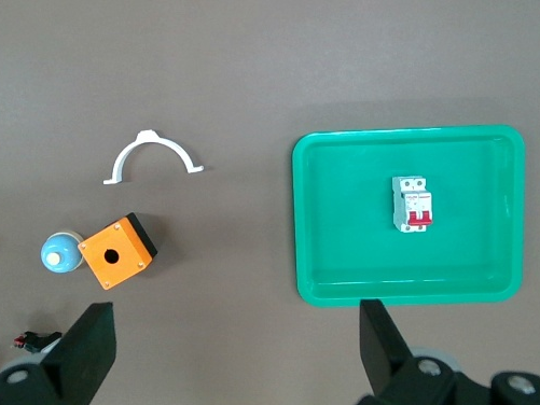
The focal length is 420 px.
The tray is approximately 32.9 centimeters in width.
The distance from the camera to the tray comes out to 64.0 centimeters.
Taking depth into account, the white C-shaped clamp located at x=148, y=136 and the tray located at x=354, y=256 are 36.1 centimeters apart.
